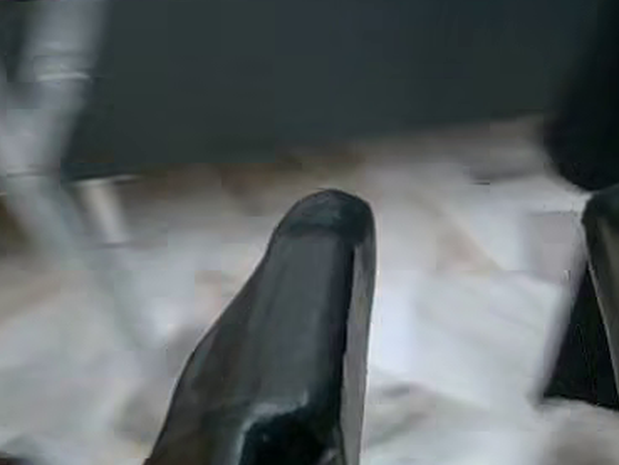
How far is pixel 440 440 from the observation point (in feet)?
3.13

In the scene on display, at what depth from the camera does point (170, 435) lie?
6.6 centimetres

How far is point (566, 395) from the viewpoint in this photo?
2.330ft

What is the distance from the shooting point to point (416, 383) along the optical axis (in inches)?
40.92

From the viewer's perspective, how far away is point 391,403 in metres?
1.02

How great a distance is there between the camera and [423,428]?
3.198 feet
